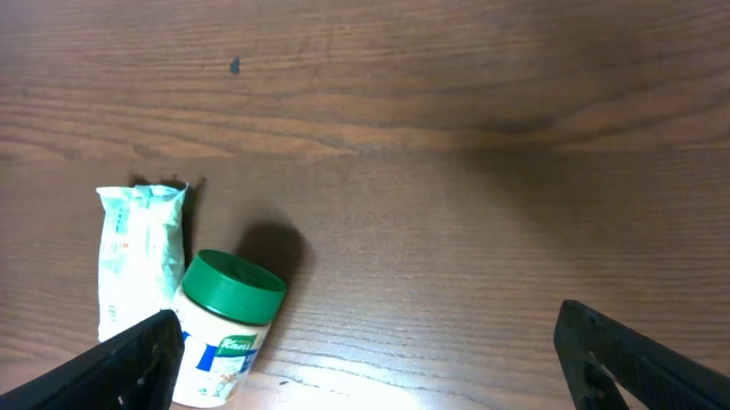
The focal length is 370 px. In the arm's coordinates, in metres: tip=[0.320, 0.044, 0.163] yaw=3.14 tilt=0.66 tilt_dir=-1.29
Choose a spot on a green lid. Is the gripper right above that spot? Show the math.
Green lid: at (229, 284)
Spot straight below the gripper: (414, 301)
Error right in the picture ≈ -0.106 m
Error up in the picture ≈ 0.012 m
Picture right, in the arm's axes = (cos(yaw), sin(yaw)) = (cos(3.14), sin(3.14)) = (-1.000, 0.002)
Picture up, in the arm's axes = (-sin(yaw), cos(yaw)) = (-0.002, -1.000)
Move = error right * picture right + error up * picture up = -0.106 * (-1.000, 0.002) + 0.012 * (-0.002, -1.000) = (0.106, -0.012) m
Goal = tip + move = (0.320, 0.044) + (0.106, -0.012) = (0.426, 0.032) m
Length of the move = sqrt(0.106^2 + (-0.012)^2) = 0.107 m
Lined up (within 0.02 m)? 0.107 >= 0.02, so no
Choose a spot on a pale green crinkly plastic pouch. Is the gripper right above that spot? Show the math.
Pale green crinkly plastic pouch: at (140, 248)
Spot straight below the gripper: (414, 301)
Error right in the picture ≈ -0.207 m
Error up in the picture ≈ 0.037 m
Picture right, in the arm's axes = (cos(yaw), sin(yaw)) = (cos(3.14), sin(3.14)) = (-1.000, 0.002)
Picture up, in the arm's axes = (-sin(yaw), cos(yaw)) = (-0.002, -1.000)
Move = error right * picture right + error up * picture up = -0.207 * (-1.000, 0.002) + 0.037 * (-0.002, -1.000) = (0.207, -0.037) m
Goal = tip + move = (0.320, 0.044) + (0.207, -0.037) = (0.527, 0.007) m
Length of the move = sqrt(0.207^2 + (-0.037)^2) = 0.210 m
Lined up (within 0.02 m)? 0.210 >= 0.02, so no
